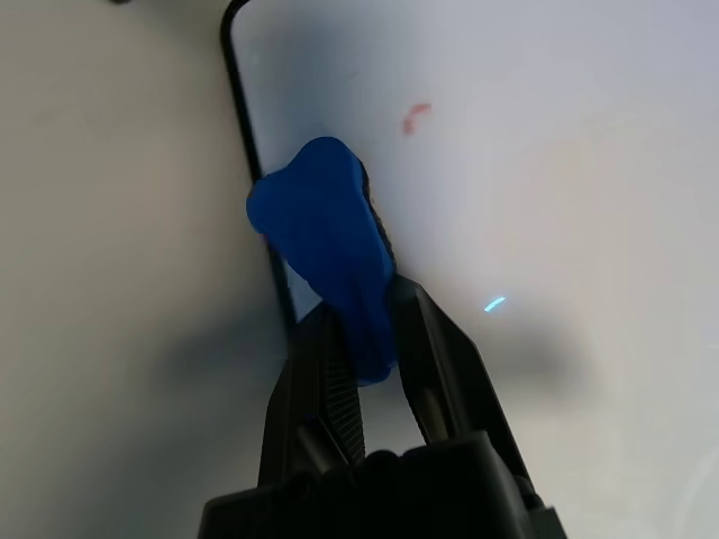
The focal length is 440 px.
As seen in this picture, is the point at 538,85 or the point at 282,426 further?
the point at 538,85

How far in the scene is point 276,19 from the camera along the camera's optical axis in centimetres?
16.1

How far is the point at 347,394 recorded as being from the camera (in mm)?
107

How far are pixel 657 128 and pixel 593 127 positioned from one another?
0.017m

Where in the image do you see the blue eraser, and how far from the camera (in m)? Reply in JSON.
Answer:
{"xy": [326, 235], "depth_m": 0.132}

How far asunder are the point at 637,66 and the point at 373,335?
0.110 metres

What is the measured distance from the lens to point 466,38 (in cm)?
14.3

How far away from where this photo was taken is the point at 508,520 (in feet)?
0.171

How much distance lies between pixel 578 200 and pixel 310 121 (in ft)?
0.317

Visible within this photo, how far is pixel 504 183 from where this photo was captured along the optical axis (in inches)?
5.65

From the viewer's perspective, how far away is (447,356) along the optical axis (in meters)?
0.094

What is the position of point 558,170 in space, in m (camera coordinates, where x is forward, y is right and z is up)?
(0.138, 0.064, 0.031)

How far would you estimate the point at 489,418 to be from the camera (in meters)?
0.079

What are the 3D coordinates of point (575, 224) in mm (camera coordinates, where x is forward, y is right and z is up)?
(138, 69, 14)

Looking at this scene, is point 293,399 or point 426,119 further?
point 426,119

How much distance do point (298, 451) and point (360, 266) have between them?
5.8 cm

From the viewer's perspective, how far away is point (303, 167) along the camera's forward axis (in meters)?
0.135

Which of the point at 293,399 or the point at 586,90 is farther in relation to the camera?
the point at 586,90
